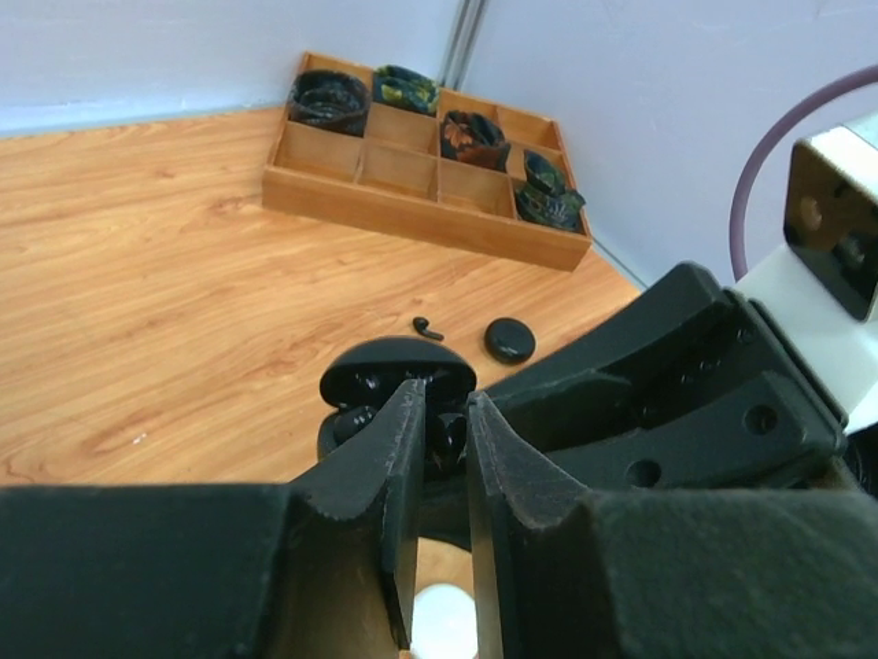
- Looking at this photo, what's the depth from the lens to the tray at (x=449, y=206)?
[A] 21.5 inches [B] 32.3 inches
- [A]
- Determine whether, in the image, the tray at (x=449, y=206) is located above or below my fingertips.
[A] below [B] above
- [B]
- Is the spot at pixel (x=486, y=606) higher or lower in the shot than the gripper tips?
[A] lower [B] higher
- [A]
